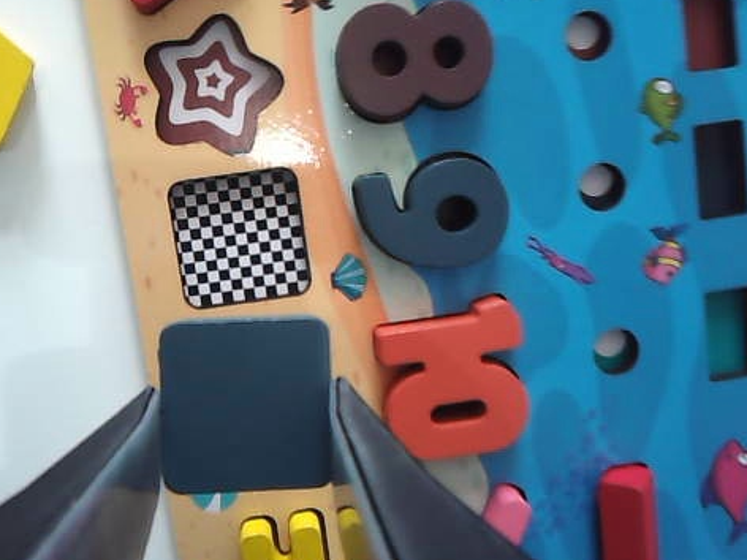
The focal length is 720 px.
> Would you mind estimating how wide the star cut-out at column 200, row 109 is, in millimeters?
about 31 mm
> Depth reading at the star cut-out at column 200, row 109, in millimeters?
about 186 mm
